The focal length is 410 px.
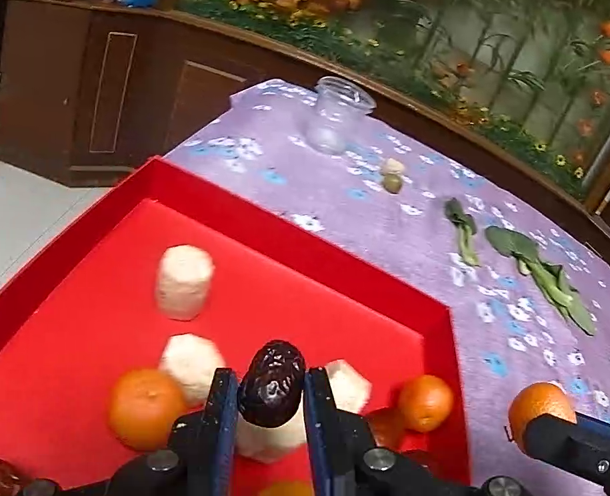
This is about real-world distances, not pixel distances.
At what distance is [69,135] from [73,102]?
0.14m

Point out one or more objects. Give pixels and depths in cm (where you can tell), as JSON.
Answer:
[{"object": "clear jar", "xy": [337, 115]}, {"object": "dark date", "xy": [271, 383], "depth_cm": 11.5}, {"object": "red tray", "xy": [167, 185], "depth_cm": 26.4}]

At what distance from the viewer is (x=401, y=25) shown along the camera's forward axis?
124.0 centimetres

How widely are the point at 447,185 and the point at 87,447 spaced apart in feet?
2.01

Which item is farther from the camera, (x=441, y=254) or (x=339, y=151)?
(x=339, y=151)

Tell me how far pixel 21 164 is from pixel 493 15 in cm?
189.7

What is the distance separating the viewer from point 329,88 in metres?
0.48

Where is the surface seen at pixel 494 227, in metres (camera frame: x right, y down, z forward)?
(0.279, -0.033, 0.557)

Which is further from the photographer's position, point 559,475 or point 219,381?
point 559,475

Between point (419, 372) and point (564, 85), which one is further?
point (564, 85)

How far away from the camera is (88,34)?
1.09 meters

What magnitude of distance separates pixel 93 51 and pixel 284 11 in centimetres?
66.2

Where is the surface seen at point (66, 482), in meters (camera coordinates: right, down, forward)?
(-0.090, 0.090, 0.119)

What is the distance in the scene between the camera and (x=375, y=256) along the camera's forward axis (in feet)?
1.18

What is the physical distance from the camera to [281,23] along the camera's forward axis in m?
1.25

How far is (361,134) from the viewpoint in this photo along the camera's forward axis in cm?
65.1

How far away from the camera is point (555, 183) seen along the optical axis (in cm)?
141.5

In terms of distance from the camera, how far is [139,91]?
4.450 ft
